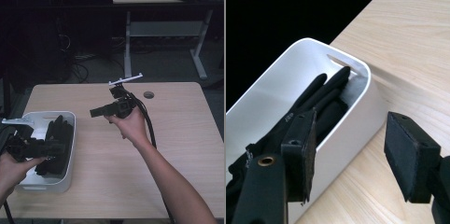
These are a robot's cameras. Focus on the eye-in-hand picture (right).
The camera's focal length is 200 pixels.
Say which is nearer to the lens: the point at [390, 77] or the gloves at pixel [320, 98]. The gloves at pixel [320, 98].
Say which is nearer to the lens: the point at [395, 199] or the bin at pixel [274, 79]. The point at [395, 199].
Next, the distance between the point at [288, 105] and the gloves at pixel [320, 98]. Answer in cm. 16.4 centimetres.
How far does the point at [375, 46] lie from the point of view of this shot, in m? 0.395 metres.
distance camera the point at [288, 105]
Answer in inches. 15.7 inches.
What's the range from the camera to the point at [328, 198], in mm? 284 millimetres.
